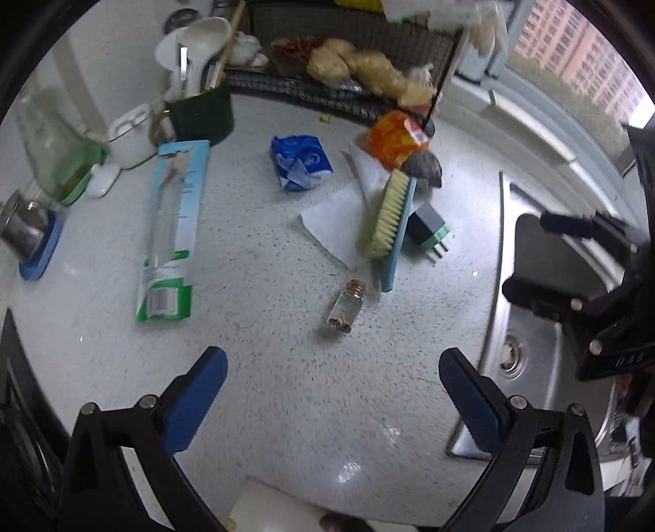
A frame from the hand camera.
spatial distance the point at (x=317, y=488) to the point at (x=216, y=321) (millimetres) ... 164
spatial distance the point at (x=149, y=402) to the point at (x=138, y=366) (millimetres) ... 161
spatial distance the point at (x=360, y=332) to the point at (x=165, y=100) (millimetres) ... 332
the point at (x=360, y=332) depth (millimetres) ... 201
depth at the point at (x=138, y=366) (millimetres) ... 167
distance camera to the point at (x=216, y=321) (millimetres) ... 192
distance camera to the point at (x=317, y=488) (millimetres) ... 149
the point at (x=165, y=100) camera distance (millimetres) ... 190
